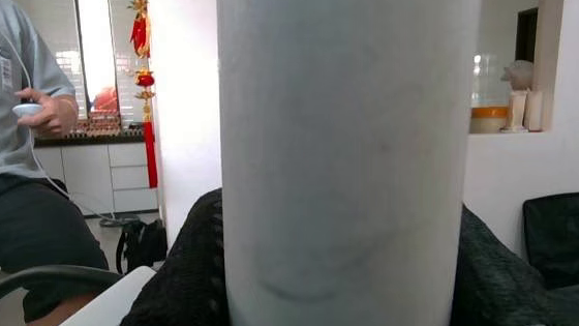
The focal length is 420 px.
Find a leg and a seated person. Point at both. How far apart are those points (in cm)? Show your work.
Leg: at (351, 193), depth ≈ 5.2 cm
Seated person: at (7, 150), depth ≈ 99.5 cm
Offset in the image plane ≈ 68.7 cm
Depth offset = 99.5 - 5.2 = 94.3 cm
Distance = √(offset in the image plane² + depth offset²) = √(68.7² + 94.3²) = 116.7 cm
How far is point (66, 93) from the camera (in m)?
1.159
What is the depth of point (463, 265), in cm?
6.4
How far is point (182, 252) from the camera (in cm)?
6.8
